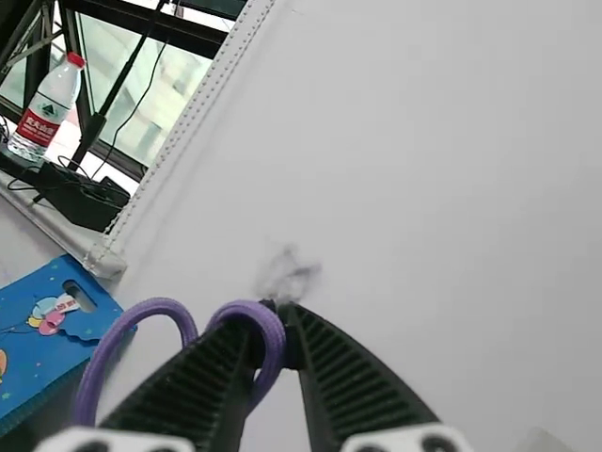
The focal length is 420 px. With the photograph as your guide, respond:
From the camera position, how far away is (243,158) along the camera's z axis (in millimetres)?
594

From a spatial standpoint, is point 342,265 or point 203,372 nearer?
point 203,372

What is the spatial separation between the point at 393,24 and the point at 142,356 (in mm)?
553

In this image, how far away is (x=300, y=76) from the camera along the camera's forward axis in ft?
1.935

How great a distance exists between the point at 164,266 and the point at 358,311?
0.939ft

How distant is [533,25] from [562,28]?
30 mm

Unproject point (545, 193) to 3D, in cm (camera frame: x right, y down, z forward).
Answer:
(24.7, -3.5, 44.7)

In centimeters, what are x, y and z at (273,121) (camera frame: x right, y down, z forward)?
(-5.1, -14.6, 58.9)

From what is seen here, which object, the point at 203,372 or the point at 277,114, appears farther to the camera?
the point at 277,114

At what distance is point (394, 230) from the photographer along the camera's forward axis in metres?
0.495

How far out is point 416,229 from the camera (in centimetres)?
48.6

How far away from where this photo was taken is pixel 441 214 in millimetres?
481

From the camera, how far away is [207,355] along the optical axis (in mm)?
101

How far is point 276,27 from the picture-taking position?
2.041ft

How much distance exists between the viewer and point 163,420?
8.2 cm

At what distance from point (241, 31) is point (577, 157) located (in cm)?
47.8

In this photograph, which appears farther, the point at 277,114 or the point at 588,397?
the point at 277,114
